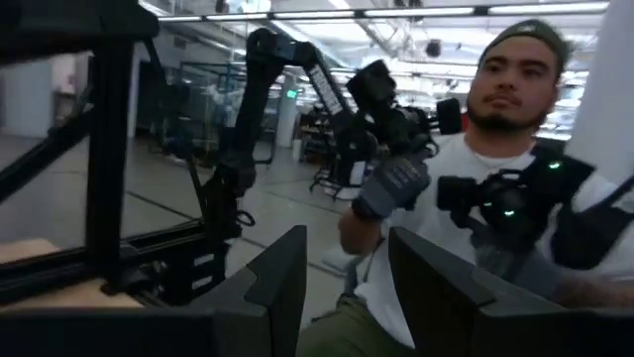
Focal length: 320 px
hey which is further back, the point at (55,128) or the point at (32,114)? The point at (32,114) lies farther out.
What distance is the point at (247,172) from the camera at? It's 0.67 meters away.
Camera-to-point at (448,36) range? The camera is 4.86 meters from the point at (448,36).
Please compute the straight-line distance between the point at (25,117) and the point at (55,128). 5.26 meters or so.
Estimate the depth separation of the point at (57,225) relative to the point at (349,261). 1.32 meters more distance.
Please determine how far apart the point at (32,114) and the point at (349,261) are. Best guess: 5.16 meters.
